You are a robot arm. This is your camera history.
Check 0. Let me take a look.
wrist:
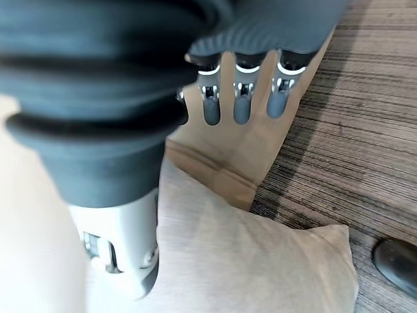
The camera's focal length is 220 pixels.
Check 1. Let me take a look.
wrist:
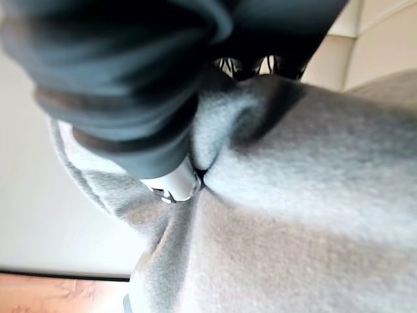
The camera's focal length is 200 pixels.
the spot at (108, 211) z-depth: 4.4 inches
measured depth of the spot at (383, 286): 3.1 inches
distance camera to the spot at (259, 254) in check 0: 6.6 inches
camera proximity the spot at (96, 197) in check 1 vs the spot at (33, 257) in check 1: The spot at (96, 197) in check 1
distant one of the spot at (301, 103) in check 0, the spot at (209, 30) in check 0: The spot at (301, 103) in check 0
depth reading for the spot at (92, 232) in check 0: 2.7 inches
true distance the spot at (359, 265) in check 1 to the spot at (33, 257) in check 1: 46.5 inches
